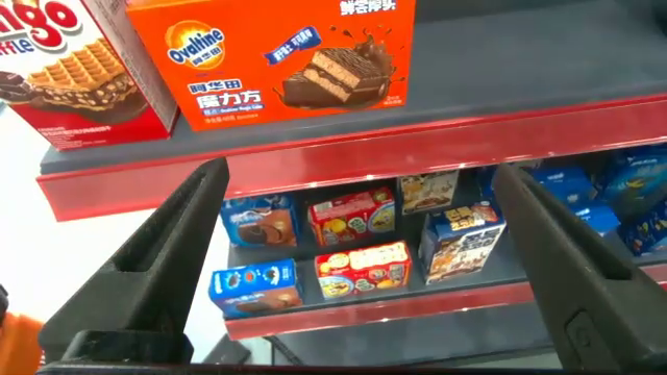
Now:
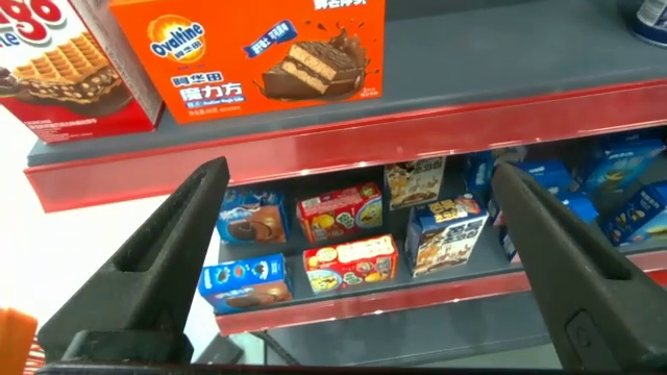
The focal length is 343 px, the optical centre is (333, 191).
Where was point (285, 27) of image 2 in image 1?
[308, 33]
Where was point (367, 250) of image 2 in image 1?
[380, 257]
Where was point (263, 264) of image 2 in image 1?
[274, 269]
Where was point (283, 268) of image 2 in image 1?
[295, 273]
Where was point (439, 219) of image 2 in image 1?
[455, 227]
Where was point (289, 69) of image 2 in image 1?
[311, 76]
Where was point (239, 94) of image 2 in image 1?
[257, 101]
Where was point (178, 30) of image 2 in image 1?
[197, 36]
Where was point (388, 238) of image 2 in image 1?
[401, 244]
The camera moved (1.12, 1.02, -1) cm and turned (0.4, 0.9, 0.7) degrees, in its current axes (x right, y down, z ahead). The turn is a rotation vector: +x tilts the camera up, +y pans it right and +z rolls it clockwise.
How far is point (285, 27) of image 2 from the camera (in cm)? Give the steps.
Same point in image 1: (308, 33)
Lens distortion: small
Corrected for the turn = (308, 33) rotated by (-0.4, -0.9, -0.7) degrees = (301, 36)
Parallax in x = 301 - 285 = 16 px
Pixels from centre = 301 - 333 = -32 px
Depth = (focal length × move right - pixels from centre × move ahead) / parallax = (343 × 1.12 - (-32) × (-1)) / 16 = (384.16 - 32) / 16 = 352.16 / 16 = 22.0 cm
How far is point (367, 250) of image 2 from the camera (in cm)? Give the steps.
Same point in image 1: (380, 257)
Lens distortion: small
Corrected for the turn = (380, 257) rotated by (-0.4, -0.9, -0.7) degrees = (375, 259)
Parallax in y = 259 - 250 = 9 px, too small to triangulate
Depth ≈ 50.6 cm
